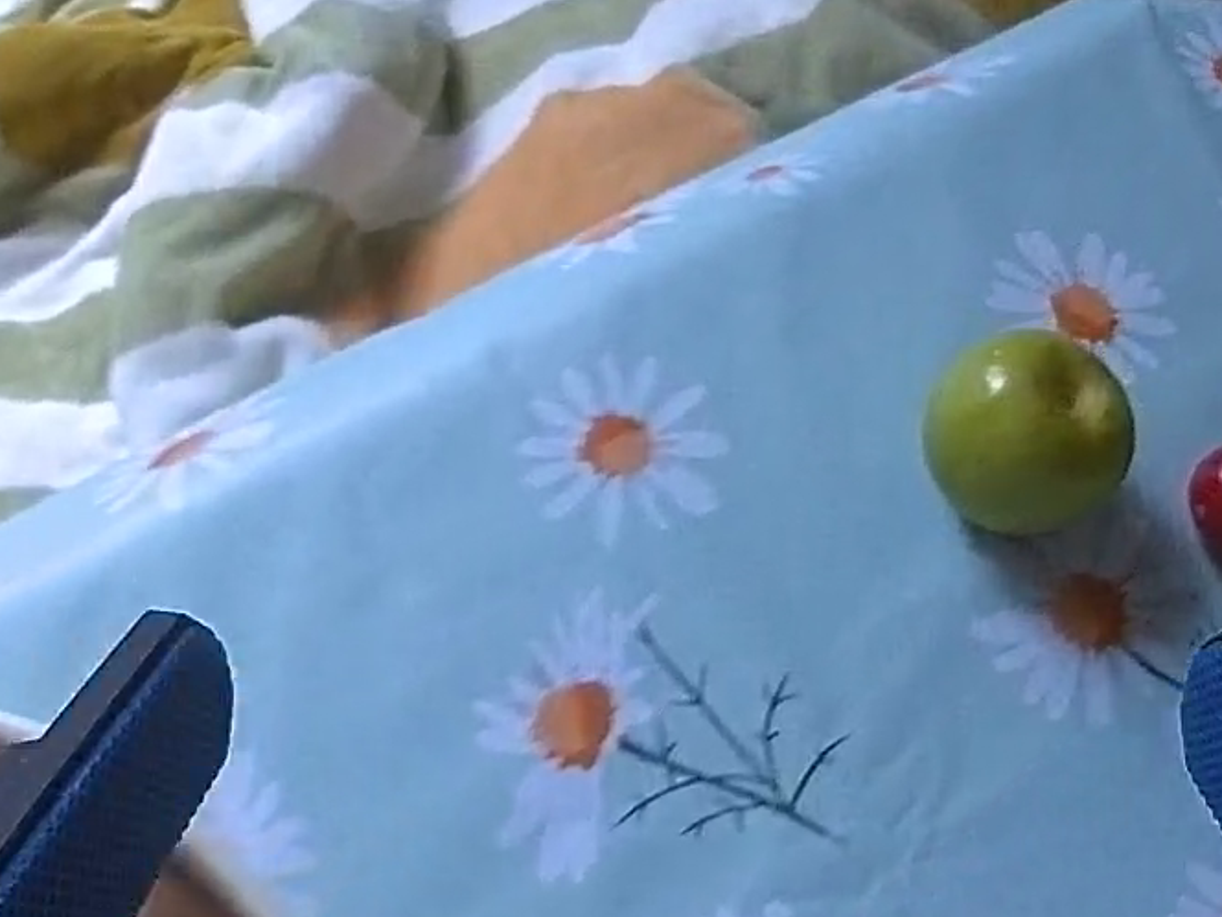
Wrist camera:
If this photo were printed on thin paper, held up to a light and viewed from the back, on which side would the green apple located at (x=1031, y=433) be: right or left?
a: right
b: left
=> b: left
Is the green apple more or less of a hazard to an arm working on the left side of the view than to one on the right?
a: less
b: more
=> a: less
